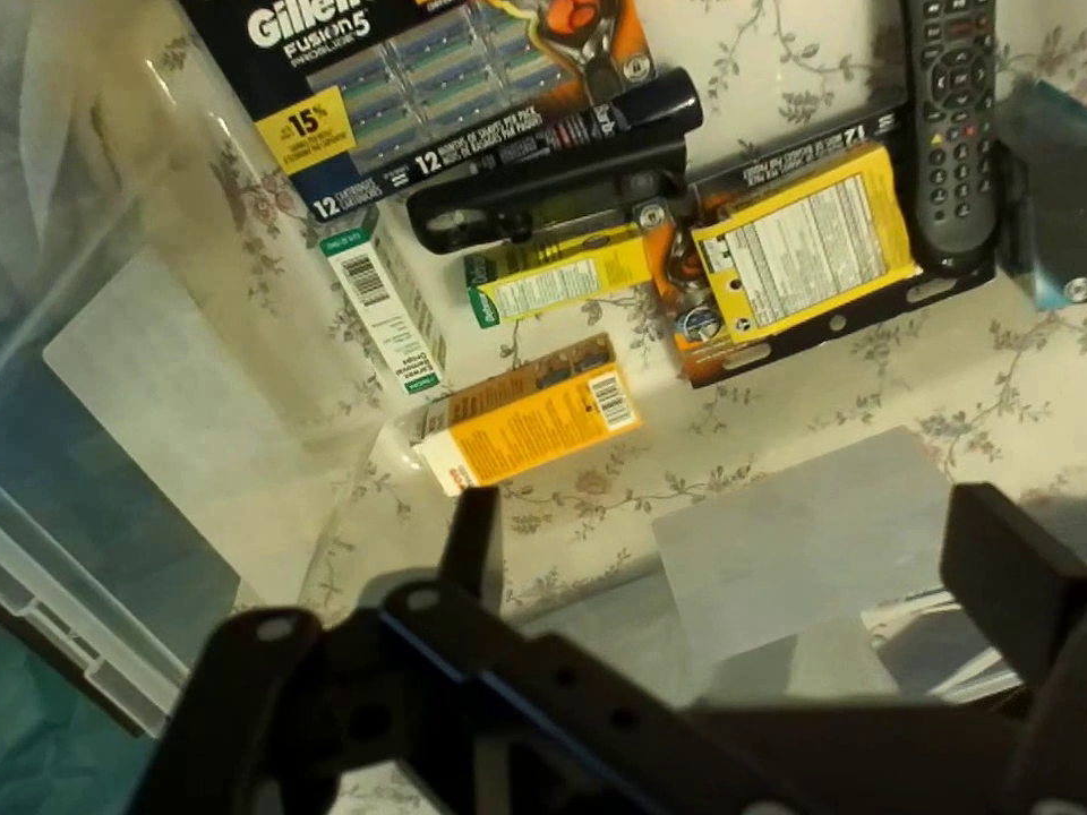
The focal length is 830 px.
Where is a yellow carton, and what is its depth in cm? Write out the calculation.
Location: (806, 247)
Edges: (711, 288), (898, 206)
Size in the image = √((898 − 711)² + (288 − 206)²) = 204 px
True size ≈ 11.1 cm
Distance from the camera = focal length × true size / size in the image = 830 × 11.1 / 204 = 45.2 cm
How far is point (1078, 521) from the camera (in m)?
0.639
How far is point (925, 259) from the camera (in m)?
0.479
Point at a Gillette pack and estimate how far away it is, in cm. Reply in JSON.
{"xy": [388, 86], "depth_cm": 42.3}
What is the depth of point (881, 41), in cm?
45.4
